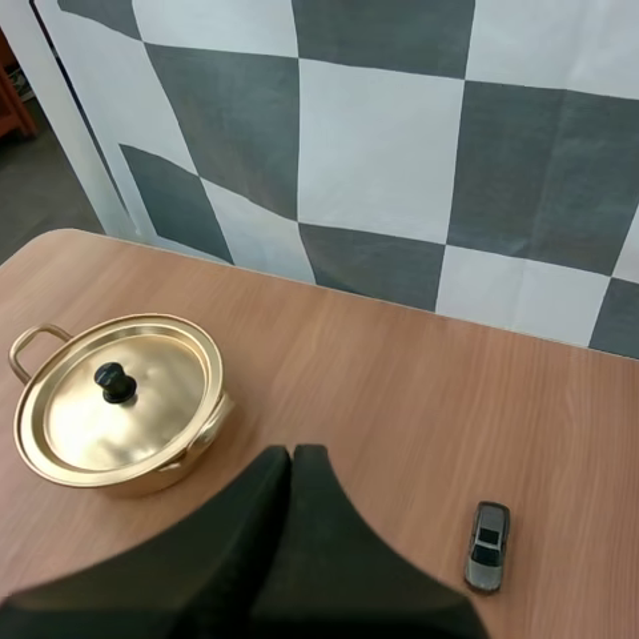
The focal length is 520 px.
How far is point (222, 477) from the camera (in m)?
0.448
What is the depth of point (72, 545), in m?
0.415
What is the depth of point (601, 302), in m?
0.487
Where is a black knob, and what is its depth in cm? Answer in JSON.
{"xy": [119, 386], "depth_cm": 41.2}
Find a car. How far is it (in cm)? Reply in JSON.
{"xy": [486, 553], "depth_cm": 37.6}
